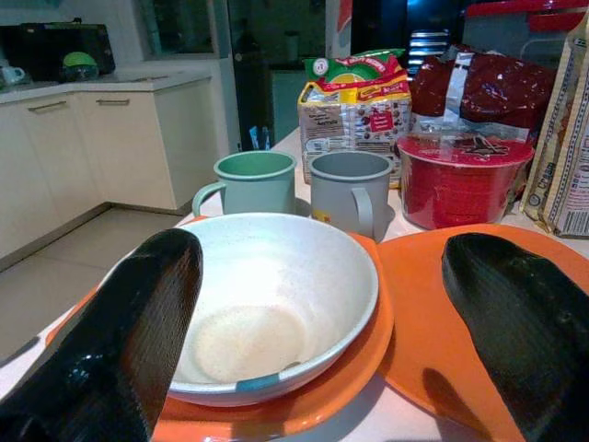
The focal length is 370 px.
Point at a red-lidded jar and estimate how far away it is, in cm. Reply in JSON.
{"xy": [456, 180], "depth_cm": 34.5}
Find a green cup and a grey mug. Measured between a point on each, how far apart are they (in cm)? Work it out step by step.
Green cup: pixel (256, 180), depth ≈ 34.0 cm
Grey mug: pixel (348, 180), depth ≈ 32.6 cm
Gap across the image ≈ 8.2 cm
Depth gap = 34.0 - 32.6 = 1.4 cm
Straight-line distance = √(gap across the image² + depth gap²) = √(8.2² + 1.4²) = 8.3 cm
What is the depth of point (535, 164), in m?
0.39
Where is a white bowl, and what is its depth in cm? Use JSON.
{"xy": [289, 292], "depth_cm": 26.6}
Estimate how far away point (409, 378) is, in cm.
21.0
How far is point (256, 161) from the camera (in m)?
0.41
